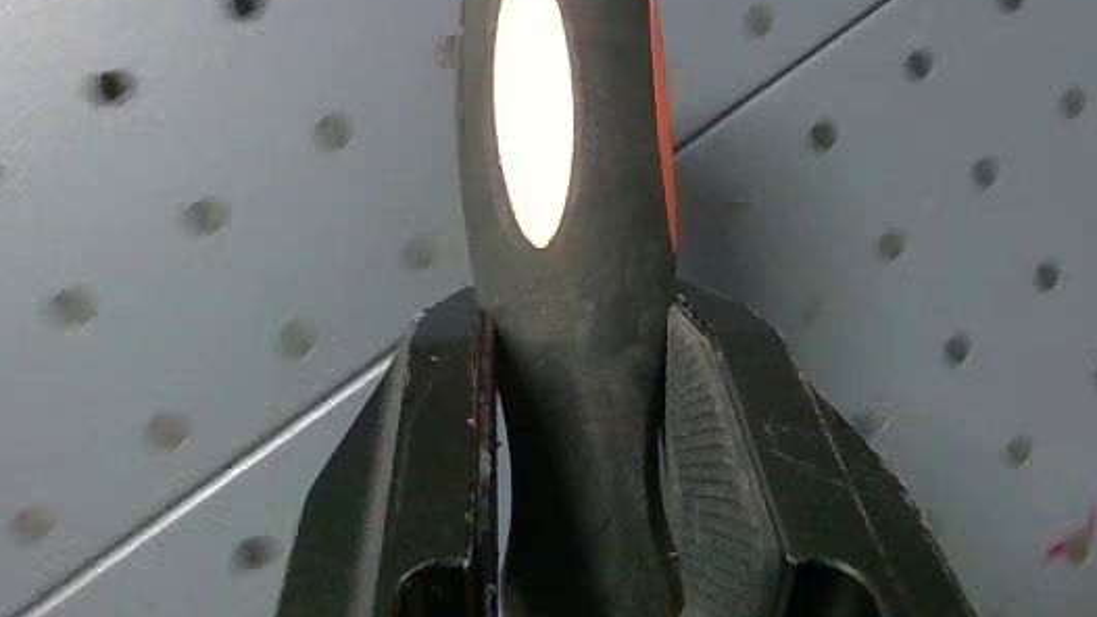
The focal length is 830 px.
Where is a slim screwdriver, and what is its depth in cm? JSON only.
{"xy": [562, 90], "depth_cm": 8.7}
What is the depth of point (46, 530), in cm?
14.6
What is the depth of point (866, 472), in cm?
6.6
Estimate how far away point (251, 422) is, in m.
0.152
